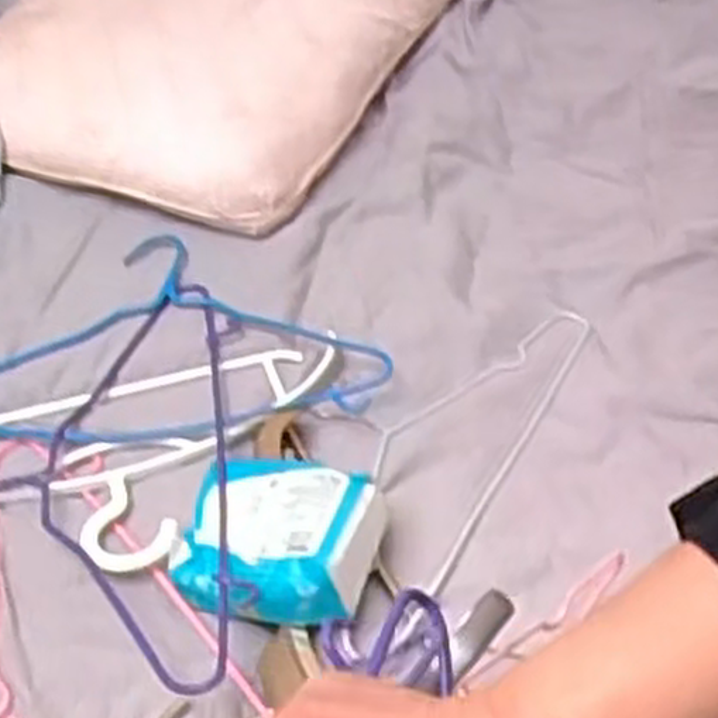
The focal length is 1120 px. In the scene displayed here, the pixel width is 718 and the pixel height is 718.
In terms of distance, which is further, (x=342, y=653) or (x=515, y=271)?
(x=515, y=271)

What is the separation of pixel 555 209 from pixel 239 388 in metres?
0.356

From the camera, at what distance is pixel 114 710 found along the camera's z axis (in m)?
0.705

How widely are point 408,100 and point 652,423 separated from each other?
0.466 meters

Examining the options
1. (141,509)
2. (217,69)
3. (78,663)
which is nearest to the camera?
(78,663)

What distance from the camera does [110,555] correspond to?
773 mm

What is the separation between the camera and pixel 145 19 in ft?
3.836

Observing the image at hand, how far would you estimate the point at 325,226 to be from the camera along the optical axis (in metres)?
1.031

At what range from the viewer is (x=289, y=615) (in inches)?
28.34

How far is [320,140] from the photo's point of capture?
1.060m

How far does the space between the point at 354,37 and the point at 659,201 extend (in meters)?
0.351

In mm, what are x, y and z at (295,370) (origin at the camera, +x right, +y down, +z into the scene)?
(-53, 10, 935)

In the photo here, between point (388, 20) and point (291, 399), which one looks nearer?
point (291, 399)

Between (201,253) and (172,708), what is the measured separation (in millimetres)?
449

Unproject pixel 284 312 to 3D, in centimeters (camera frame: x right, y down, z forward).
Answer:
(-6.2, -3.9, 94.1)

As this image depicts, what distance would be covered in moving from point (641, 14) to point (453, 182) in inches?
14.81

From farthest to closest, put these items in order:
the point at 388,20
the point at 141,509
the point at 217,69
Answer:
the point at 388,20
the point at 217,69
the point at 141,509

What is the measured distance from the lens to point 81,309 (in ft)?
3.230

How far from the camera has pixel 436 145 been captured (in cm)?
110.5

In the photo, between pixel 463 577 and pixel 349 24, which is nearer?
pixel 463 577

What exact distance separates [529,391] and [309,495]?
248 mm

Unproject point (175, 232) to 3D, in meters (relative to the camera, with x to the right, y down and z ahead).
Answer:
(-0.168, -0.116, 1.034)

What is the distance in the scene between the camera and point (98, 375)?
900 millimetres
